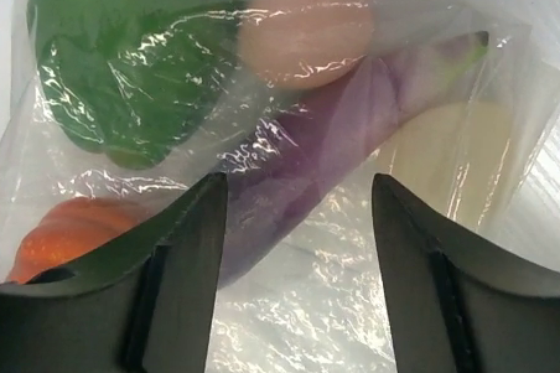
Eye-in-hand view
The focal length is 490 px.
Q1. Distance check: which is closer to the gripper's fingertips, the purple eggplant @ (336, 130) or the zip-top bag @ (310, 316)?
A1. The purple eggplant

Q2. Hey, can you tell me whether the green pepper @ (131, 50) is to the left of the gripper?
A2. Yes

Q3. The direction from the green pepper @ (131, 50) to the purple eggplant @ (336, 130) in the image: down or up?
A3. Down

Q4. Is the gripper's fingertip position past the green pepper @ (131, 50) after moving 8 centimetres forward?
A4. Yes

